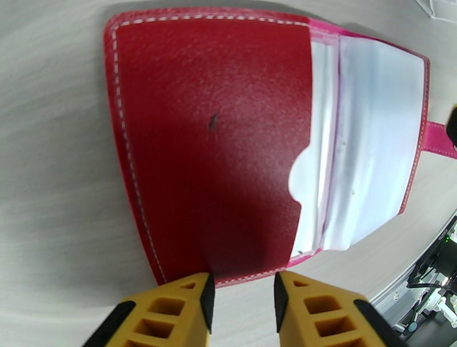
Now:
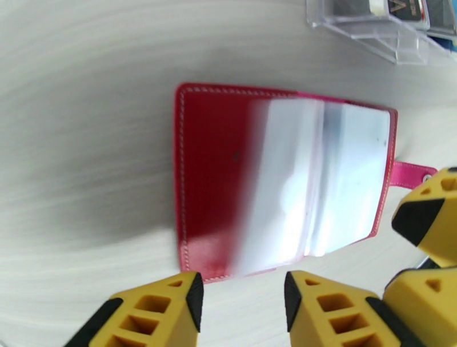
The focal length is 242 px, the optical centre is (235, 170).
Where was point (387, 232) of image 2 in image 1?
[410, 208]
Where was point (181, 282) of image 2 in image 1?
on the gripper
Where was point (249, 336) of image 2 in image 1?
[251, 333]
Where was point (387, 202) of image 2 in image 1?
[417, 171]
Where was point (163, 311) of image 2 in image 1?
on the gripper
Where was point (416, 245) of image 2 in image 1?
moved
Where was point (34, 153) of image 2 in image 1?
out of view
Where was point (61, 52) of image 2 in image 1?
out of view
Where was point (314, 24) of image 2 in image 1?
out of view
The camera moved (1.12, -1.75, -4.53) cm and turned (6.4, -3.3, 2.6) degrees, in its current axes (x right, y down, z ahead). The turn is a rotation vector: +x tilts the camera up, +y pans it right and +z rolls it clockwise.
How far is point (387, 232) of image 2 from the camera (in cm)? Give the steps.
In image 1: (410, 208)
Lens distortion: too large to triangulate
Depth by eye ≈ 19.1 cm
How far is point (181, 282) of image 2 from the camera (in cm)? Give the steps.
In image 1: it moves with the camera, so can't triangulate
Depth by eye ≈ 7.8 cm
